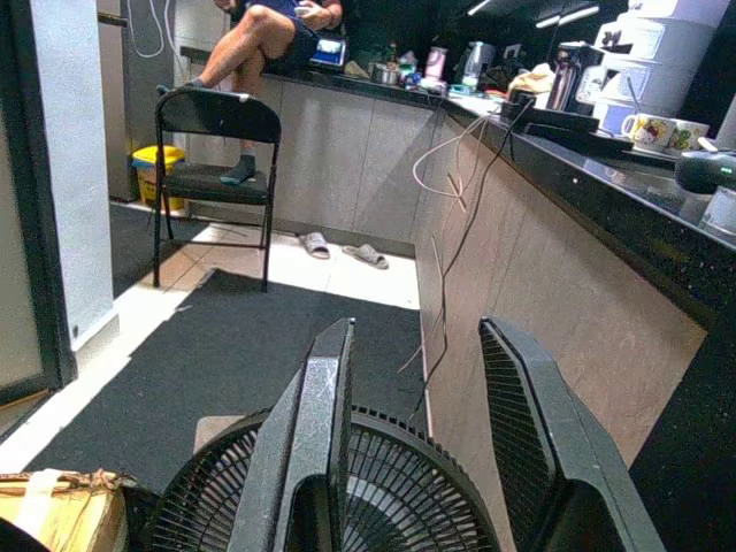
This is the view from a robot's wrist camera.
Tell me which of the point at (585, 175) and the point at (508, 481) sits nearer to the lens. Answer: the point at (508, 481)
How do the point at (29, 316) and the point at (117, 527) compare, which is closer to the camera? Answer: the point at (117, 527)
nearer the camera? the point at (142, 338) or the point at (5, 239) Answer: the point at (5, 239)
Give the depth of the point at (662, 300) relative to the camera. Answer: 38.3 cm
How far apart, point to point, are the point at (29, 316) and the point at (117, 527)? Answer: 76.6 cm
